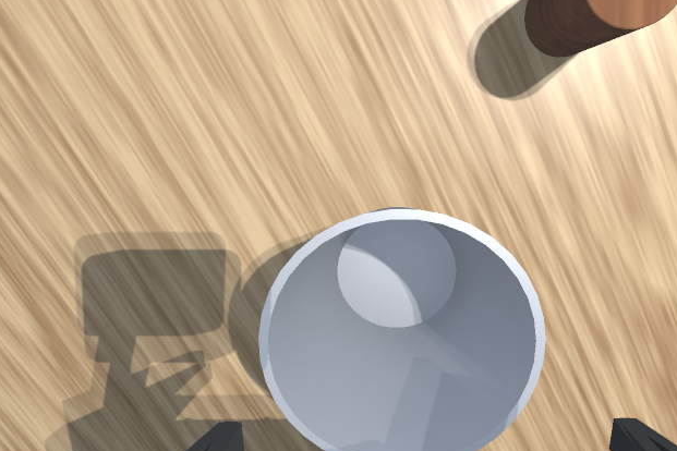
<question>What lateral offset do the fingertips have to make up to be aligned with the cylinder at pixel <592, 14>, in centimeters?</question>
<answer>For the cylinder at pixel <592, 14>: 5.5 centimeters to the right.</answer>
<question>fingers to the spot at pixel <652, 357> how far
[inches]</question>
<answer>Roughly 7.3 inches.</answer>
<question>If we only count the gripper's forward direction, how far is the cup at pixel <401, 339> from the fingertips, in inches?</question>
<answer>About 4.3 inches along the axis.</answer>
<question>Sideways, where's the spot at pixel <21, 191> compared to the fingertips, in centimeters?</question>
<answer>Close to 18.1 centimeters to the left.</answer>
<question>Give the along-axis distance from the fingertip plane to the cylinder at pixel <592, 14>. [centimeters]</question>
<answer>I'd say 6.7 centimeters.</answer>
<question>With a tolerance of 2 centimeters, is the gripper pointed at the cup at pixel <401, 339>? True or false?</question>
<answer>False.</answer>
